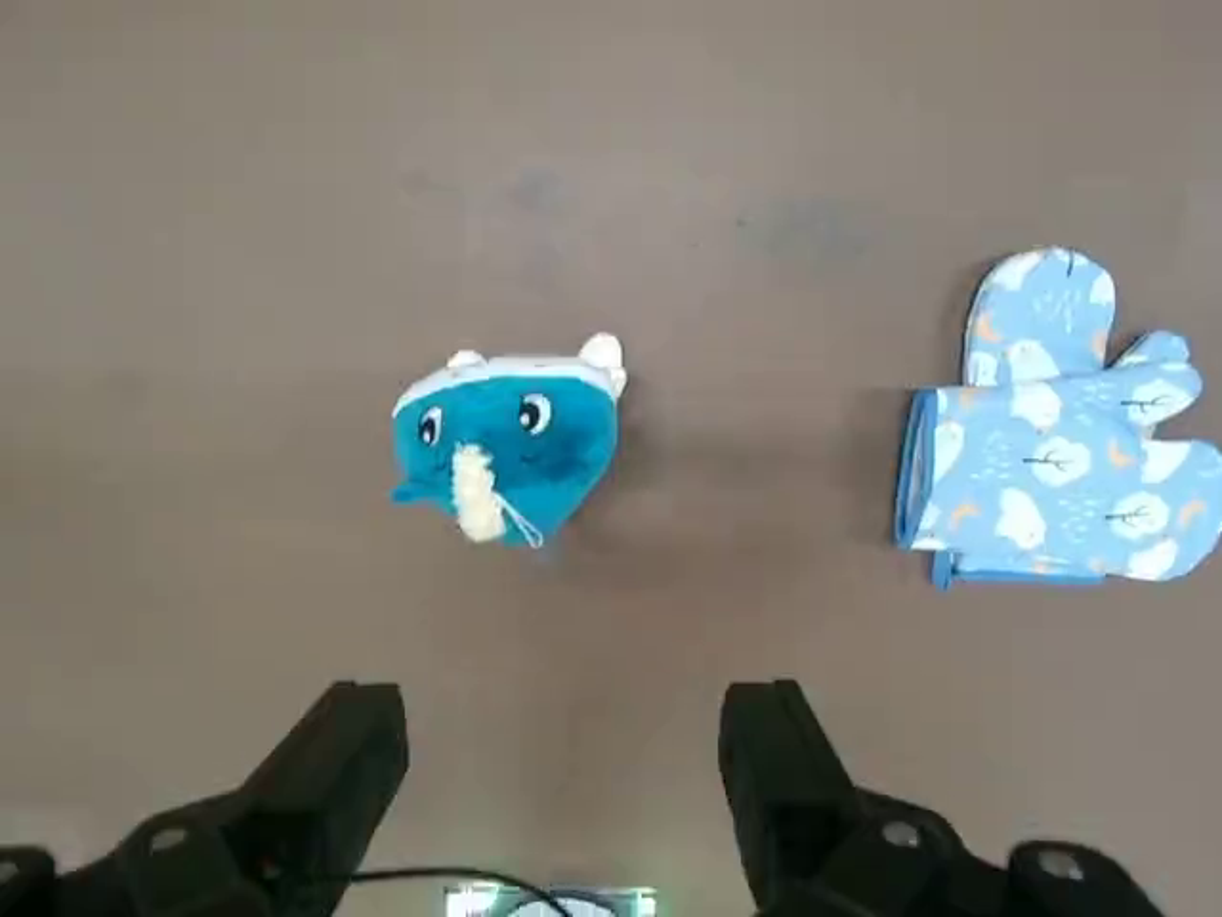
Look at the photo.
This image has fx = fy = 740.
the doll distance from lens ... 0.409 m
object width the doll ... 0.134 m
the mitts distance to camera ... 0.558 m
